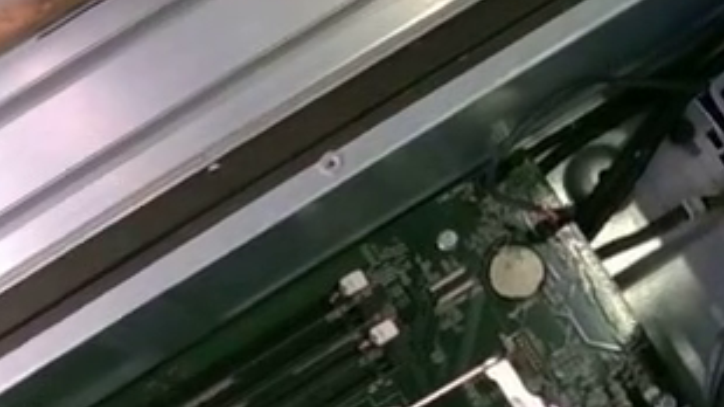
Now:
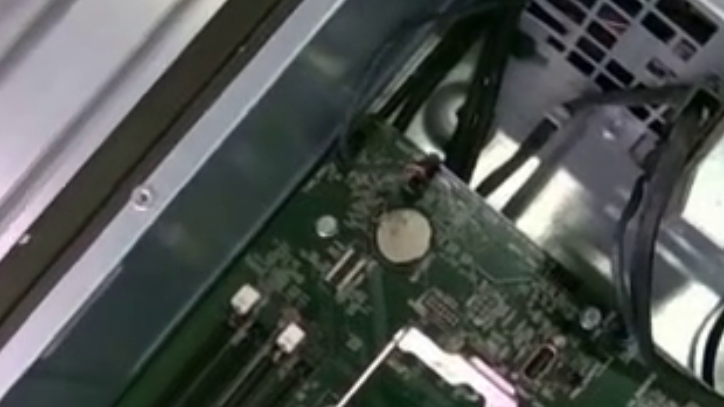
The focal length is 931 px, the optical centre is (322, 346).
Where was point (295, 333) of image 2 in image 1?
[389, 329]
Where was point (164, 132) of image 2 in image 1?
[368, 110]
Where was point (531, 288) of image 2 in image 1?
[618, 359]
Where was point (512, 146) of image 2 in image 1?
[641, 221]
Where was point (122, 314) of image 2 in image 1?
[249, 261]
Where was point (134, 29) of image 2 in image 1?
[324, 1]
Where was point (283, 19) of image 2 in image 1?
[507, 43]
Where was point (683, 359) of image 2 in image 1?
out of view
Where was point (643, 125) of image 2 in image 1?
out of view
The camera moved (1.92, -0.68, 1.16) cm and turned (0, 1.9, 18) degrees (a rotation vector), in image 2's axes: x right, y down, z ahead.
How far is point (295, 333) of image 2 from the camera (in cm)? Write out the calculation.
Same point in image 1: (389, 329)
Lens distortion: small
With the camera's turn undone = (389, 329) rotated by (0, -1.9, -18) degrees = (350, 314)
Parallax in x = 350 − 295 = 55 px
Pixels from centre = 350 − 322 = 28 px
Depth = (focal length × move right − pixels from centre × move ahead) ÷ parallax = (931 × 1.92 − 28 × 1.16) ÷ 55 = (1787.52 − 32.48) ÷ 55 = 1755.04 ÷ 55 = 31.9 cm
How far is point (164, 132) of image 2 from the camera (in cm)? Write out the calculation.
Same point in image 1: (368, 110)
Lens distortion: small
With the camera's turn undone = (368, 110) rotated by (0, -1.9, -18) degrees = (262, 112)
Parallax in x = 262 − 164 = 98 px
Pixels from centre = 262 − 322 = -60 px
Depth = (focal length × move right − pixels from centre × move ahead) ÷ parallax = (931 × 1.92 − (-60) × 1.16) ÷ 98 = (1787.52 − (-69.6)) ÷ 98 = 1857.12 ÷ 98 = 19.0 cm
